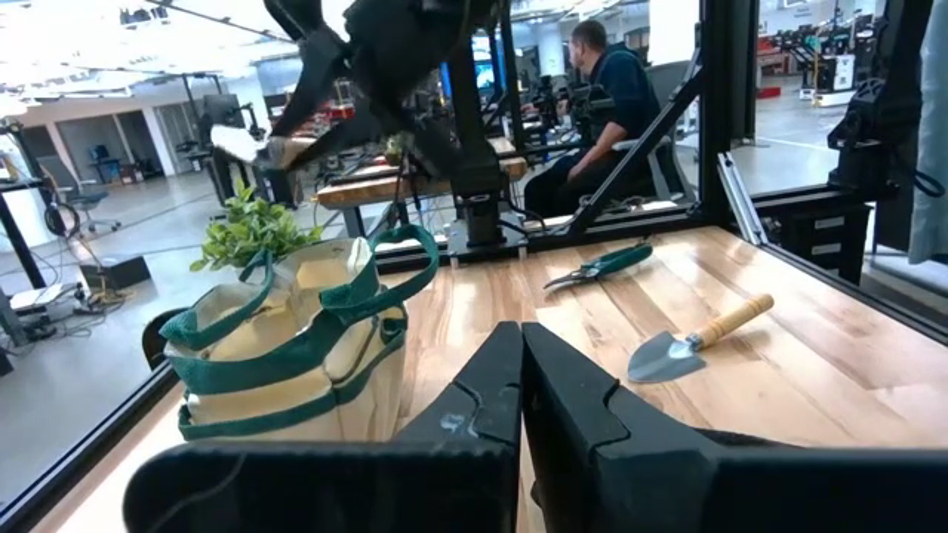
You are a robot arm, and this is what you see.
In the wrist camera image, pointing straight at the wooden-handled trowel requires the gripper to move down.
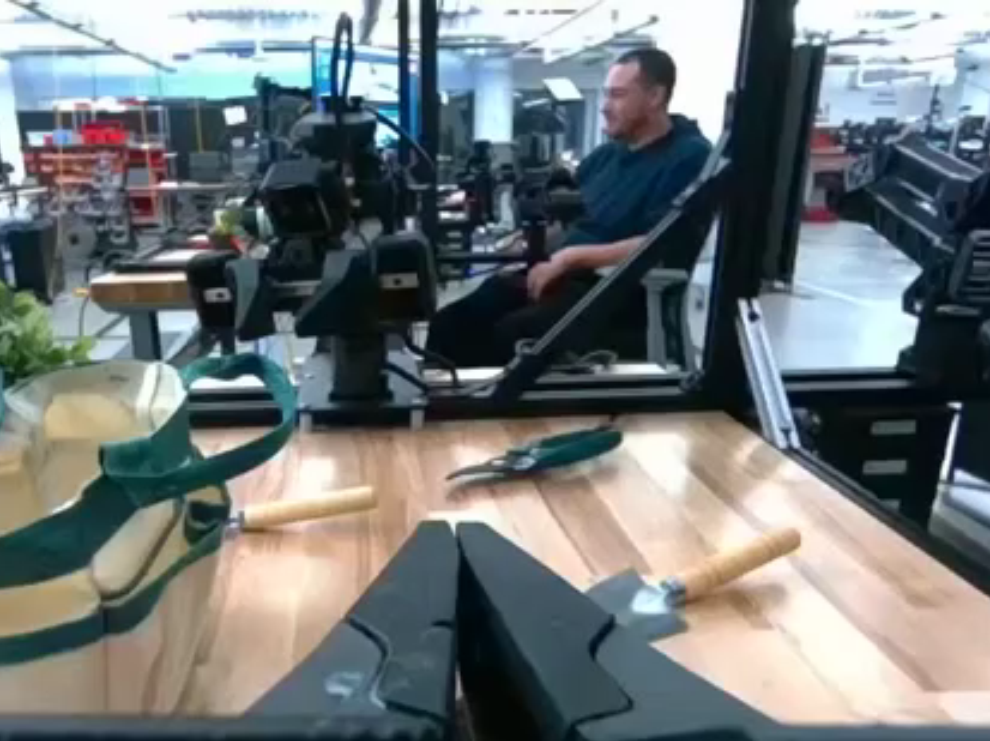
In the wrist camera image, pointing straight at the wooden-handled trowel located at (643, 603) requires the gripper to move down.
